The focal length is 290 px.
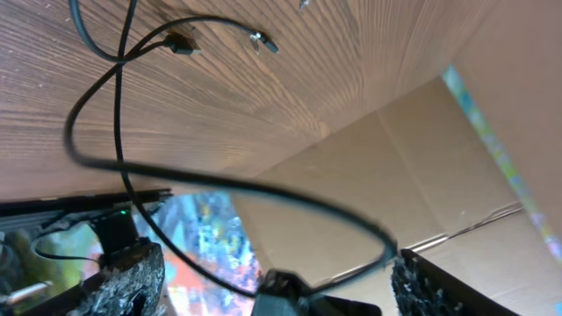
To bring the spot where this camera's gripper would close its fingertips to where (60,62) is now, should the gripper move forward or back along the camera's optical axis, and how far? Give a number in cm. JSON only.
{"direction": "forward", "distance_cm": 10.8}

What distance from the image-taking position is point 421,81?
0.811m

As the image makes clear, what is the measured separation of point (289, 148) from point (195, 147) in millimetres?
403

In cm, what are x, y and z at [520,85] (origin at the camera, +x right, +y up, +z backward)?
(47.7, 14.6, -56.5)

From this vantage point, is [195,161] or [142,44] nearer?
[142,44]

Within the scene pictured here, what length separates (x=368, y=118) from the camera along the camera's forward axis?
3.065ft

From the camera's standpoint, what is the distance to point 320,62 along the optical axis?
401 mm

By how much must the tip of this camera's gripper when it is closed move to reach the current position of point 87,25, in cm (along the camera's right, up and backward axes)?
(-12.8, 12.2, -9.1)

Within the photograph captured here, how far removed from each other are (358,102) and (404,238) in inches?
18.33

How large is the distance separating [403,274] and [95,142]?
353 millimetres

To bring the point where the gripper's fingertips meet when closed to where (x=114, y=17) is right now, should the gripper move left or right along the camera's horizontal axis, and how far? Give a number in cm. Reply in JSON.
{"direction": "left", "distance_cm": 11.2}

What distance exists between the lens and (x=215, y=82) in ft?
1.060

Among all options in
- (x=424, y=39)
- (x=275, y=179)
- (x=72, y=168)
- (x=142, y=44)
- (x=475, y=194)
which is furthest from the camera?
(x=275, y=179)

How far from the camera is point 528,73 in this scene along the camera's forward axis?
52.4 cm

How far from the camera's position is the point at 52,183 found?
37.4 centimetres

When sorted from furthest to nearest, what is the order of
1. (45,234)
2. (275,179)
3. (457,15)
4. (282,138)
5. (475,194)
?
1. (275,179)
2. (475,194)
3. (282,138)
4. (457,15)
5. (45,234)

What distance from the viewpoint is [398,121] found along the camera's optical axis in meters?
0.906

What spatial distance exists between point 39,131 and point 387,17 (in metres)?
0.408

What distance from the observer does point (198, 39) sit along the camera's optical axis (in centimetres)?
24.9

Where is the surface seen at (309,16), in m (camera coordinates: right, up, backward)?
(0.028, 0.145, -0.289)

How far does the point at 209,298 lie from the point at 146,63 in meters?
1.076

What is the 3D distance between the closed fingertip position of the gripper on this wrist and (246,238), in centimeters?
102.5

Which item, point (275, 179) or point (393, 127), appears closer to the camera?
point (393, 127)

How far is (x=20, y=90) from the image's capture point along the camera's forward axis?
8.31 inches

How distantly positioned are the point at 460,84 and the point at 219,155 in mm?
717

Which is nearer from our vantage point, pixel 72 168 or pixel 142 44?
pixel 142 44

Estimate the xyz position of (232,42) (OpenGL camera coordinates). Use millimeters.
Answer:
(-47, 111, -272)
